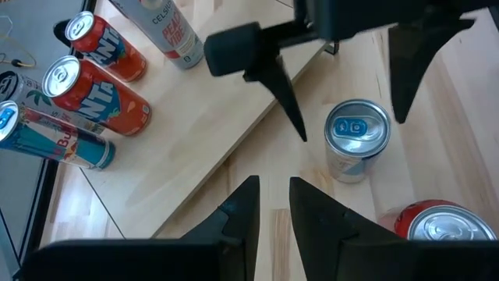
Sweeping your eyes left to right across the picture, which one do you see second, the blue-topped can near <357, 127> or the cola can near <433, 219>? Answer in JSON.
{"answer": "the cola can"}

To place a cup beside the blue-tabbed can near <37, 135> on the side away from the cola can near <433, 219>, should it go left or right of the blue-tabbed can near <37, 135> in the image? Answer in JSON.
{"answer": "left"}

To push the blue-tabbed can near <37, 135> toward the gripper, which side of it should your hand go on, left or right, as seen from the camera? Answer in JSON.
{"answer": "left"}

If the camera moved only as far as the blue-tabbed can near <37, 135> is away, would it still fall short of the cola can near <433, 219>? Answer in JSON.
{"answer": "no"}

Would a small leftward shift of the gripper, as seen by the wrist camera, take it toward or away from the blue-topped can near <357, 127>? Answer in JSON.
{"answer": "away from"}

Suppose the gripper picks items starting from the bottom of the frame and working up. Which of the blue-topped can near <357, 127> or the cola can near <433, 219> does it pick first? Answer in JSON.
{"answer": "the cola can"}

